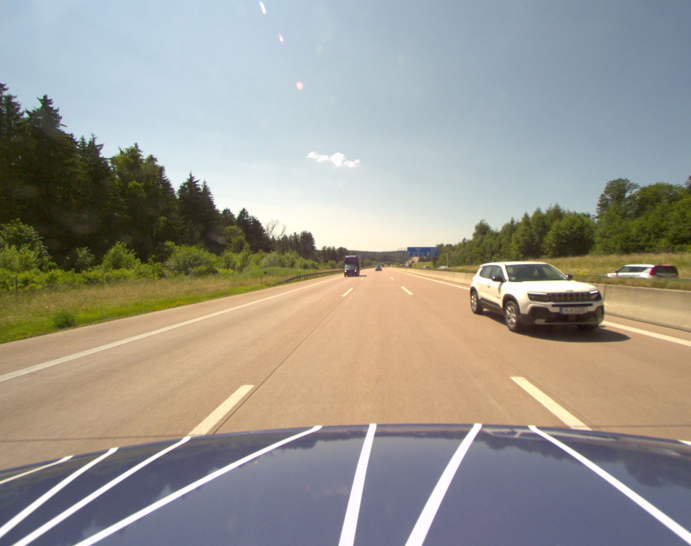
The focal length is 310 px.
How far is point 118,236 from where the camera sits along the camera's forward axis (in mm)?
49097

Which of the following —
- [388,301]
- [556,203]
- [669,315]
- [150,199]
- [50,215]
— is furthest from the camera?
[556,203]

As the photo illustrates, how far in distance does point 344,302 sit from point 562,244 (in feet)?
195

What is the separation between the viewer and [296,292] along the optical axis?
20952 mm

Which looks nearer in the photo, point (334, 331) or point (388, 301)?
point (334, 331)

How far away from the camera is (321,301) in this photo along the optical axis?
48.9 feet

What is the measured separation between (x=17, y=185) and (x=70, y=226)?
10.1 m

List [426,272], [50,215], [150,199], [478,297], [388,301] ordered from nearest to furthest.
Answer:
[478,297] < [388,301] < [426,272] < [50,215] < [150,199]

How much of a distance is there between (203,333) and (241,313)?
3531mm

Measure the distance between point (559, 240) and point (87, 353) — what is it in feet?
225

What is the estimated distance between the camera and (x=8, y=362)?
6.64m

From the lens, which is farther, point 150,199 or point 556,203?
point 556,203

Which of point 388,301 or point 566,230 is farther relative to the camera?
point 566,230

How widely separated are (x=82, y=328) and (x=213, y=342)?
5.71m

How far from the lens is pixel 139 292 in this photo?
807 inches

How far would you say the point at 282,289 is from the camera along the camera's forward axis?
77.1ft

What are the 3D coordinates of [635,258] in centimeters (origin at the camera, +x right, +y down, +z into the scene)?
(3728, -183, 3635)

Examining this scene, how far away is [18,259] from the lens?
2443 centimetres

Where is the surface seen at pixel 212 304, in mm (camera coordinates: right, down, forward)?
(-6230, 1515, 15494)

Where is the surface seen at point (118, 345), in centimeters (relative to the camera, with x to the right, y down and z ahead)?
(-512, 166, 762)

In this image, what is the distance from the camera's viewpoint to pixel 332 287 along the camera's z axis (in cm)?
2373

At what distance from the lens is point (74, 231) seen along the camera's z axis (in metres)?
47.7

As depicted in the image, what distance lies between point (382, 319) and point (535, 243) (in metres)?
71.3
